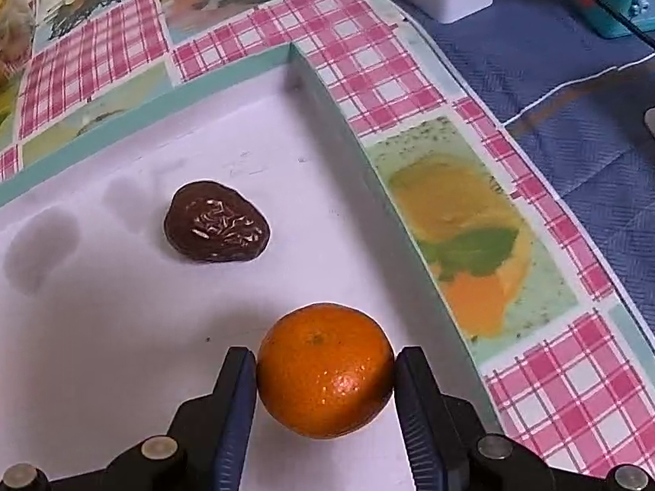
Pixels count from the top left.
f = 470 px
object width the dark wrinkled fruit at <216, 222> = 4.5 cm
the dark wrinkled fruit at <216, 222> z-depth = 18.5 cm
